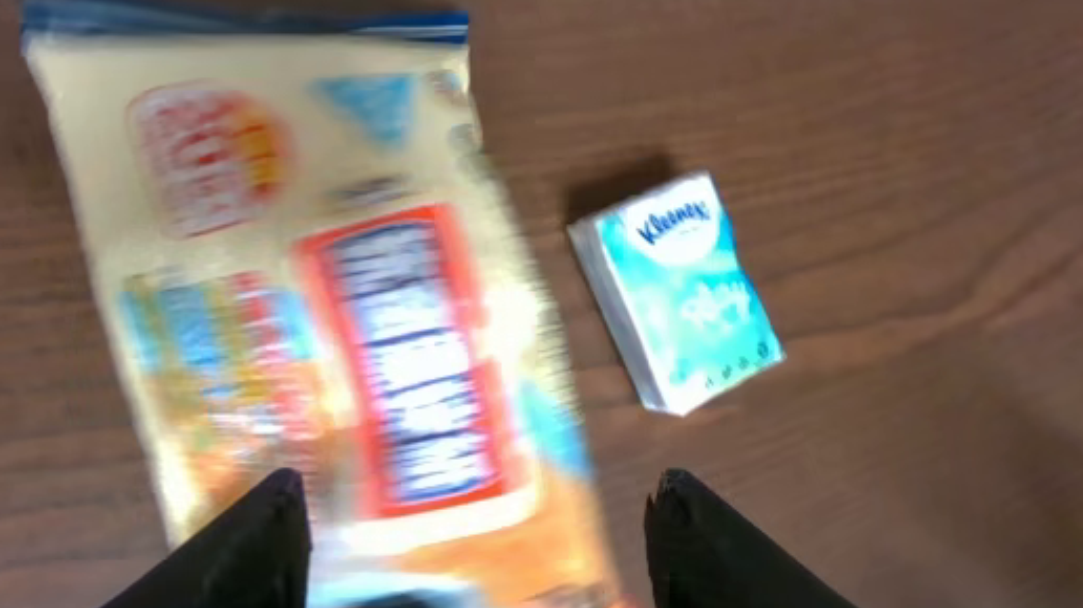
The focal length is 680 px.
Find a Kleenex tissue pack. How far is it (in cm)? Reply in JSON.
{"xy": [685, 315], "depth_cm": 22.9}
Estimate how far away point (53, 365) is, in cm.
20.1
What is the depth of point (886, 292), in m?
0.301
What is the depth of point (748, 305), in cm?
23.6
